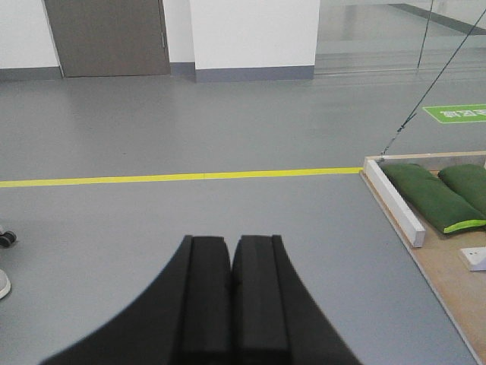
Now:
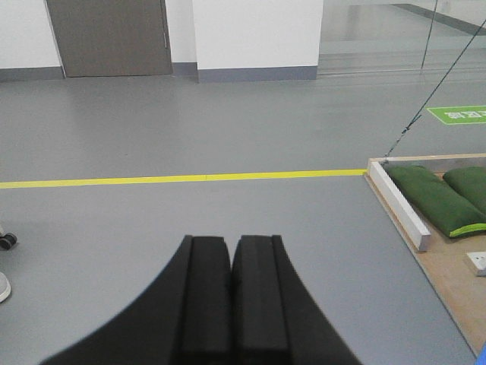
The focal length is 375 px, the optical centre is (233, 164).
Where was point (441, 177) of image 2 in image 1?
[436, 175]
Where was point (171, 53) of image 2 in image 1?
[168, 53]
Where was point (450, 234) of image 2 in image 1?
[445, 230]
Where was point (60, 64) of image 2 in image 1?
[58, 64]
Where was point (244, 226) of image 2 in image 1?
[242, 225]
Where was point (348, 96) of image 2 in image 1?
[344, 96]
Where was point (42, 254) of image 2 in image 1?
[42, 252]
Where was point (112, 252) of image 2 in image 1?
[112, 249]
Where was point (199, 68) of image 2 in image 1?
[197, 67]
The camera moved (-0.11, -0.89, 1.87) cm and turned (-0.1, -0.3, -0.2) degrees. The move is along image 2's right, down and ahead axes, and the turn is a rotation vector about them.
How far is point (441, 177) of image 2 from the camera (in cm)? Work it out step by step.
Same point in image 1: (436, 175)
Lens distortion: small
With the camera's turn undone = (436, 175) rotated by (0.1, 0.3, 0.2) degrees = (438, 175)
Parallax in x = 438 - 441 = -3 px, too small to triangulate
Estimated depth ≈ 170.2 cm
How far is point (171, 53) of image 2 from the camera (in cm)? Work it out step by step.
Same point in image 1: (168, 53)
Lens distortion: small
With the camera's turn undone = (168, 53) rotated by (0.1, 0.3, 0.2) degrees = (170, 52)
Parallax in x = 170 - 171 = -1 px, too small to triangulate
Estimated depth ≈ 317.5 cm
